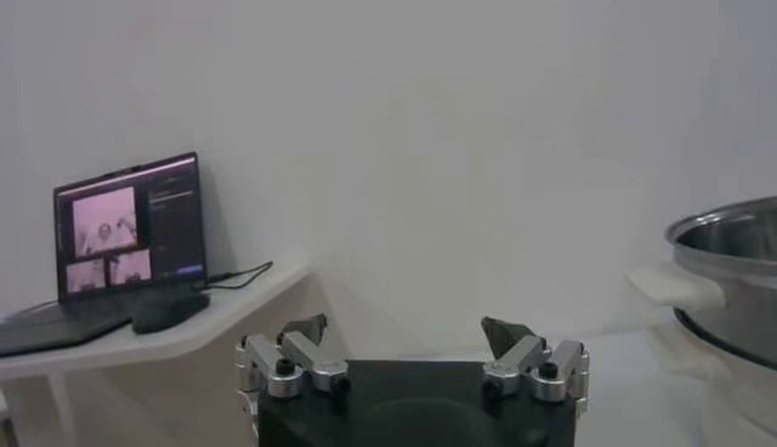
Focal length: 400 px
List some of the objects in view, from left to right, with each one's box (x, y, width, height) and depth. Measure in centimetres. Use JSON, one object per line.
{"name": "black laptop", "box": [0, 153, 206, 203], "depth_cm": 80.5}
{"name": "black computer mouse", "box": [131, 293, 79, 41], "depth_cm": 49.6}
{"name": "silver metal pot", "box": [665, 197, 112, 172], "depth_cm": 39.5}

